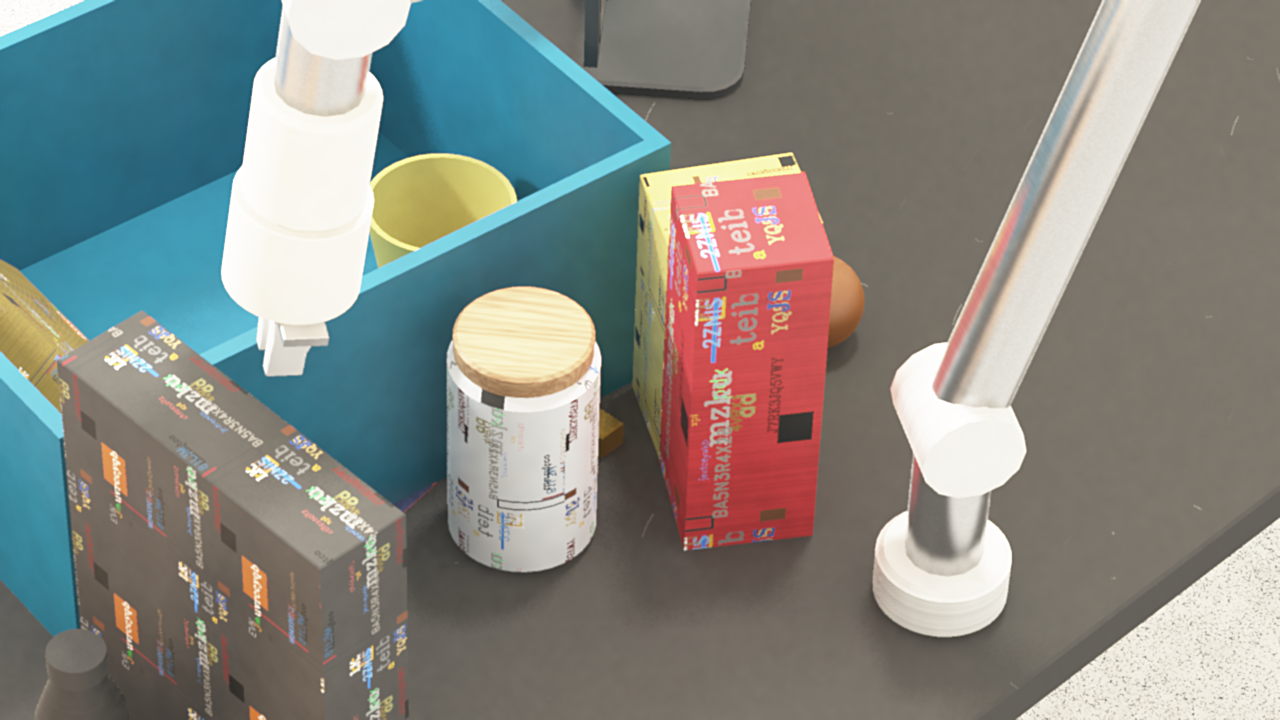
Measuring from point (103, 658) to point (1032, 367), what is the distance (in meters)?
0.648

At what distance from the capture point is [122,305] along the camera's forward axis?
2502mm

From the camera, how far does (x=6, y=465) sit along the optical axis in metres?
2.257

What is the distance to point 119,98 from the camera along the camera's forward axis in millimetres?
2494

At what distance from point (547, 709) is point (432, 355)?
209 millimetres

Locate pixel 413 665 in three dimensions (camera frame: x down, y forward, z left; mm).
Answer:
(165, 2300, 123)

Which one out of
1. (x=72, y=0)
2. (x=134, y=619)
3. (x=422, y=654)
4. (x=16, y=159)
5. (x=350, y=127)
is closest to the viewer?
(x=350, y=127)

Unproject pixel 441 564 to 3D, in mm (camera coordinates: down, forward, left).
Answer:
(113, 2357, 110)

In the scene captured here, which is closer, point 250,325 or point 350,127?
point 350,127

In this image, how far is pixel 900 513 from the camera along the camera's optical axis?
2396mm

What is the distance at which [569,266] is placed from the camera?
2370mm

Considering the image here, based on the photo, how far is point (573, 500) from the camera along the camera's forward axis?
232.4 cm

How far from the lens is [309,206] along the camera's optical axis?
200.8cm

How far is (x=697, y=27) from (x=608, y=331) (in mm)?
339

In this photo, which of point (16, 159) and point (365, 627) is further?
point (16, 159)

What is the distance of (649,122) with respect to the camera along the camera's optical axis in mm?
2644

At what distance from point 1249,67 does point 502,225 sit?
0.615 meters
